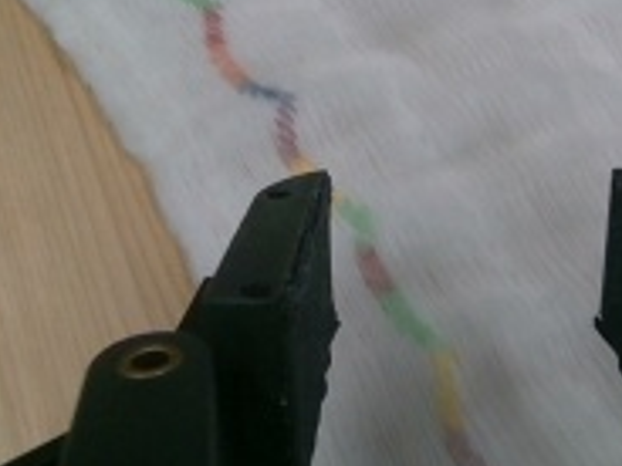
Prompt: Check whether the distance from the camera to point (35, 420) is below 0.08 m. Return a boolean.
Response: False

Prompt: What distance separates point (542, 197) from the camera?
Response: About 0.146 m

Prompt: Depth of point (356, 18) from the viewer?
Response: About 0.166 m

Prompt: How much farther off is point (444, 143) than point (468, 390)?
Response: About 0.021 m

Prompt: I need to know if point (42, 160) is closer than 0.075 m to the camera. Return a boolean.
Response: False

